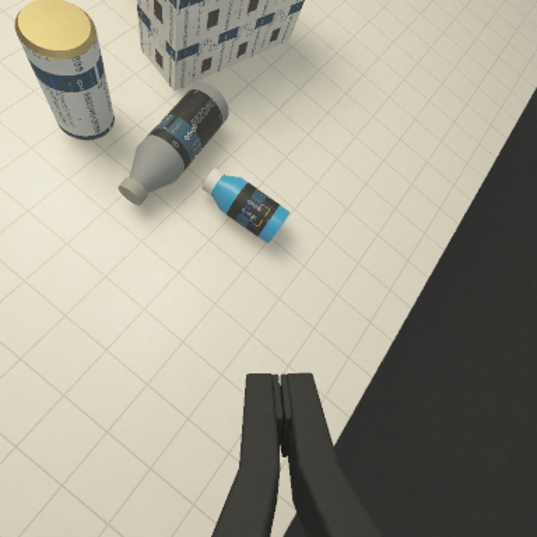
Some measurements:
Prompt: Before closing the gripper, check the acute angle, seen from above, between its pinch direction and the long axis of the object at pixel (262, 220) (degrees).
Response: 33 degrees.

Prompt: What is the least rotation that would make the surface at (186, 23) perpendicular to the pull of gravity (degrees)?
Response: 90 degrees.

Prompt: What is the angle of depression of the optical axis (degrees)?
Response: 67 degrees.

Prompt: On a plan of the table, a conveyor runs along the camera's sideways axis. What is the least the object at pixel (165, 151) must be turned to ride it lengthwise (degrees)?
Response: 60 degrees.

